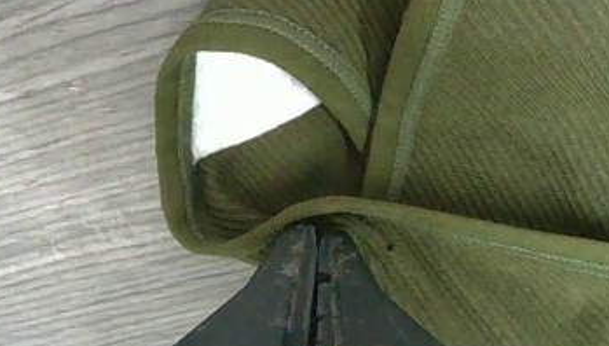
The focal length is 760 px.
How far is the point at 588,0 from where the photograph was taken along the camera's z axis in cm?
14.0

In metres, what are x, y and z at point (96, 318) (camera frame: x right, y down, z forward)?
(-0.045, 0.032, 0.166)

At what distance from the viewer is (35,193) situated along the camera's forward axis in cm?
15.7

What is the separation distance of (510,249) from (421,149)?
2.6 centimetres

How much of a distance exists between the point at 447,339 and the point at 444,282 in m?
0.013

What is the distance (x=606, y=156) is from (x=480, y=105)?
0.027m

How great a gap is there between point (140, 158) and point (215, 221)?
21 mm

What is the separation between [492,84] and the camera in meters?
0.144

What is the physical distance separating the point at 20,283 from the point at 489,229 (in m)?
0.099

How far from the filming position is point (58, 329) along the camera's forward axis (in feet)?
0.546

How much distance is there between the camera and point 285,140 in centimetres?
14.8

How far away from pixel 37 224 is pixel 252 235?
0.049 meters

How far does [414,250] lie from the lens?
0.151 meters

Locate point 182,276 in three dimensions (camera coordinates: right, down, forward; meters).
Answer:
(-0.026, 0.022, 0.163)

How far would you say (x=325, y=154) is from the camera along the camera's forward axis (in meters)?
0.148

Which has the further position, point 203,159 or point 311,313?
point 203,159

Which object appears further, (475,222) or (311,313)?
(475,222)

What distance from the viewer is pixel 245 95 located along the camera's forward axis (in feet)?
0.478

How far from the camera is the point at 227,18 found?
13.6 cm

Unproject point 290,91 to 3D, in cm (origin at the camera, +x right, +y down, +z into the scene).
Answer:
(-0.3, -1.6, 14.6)
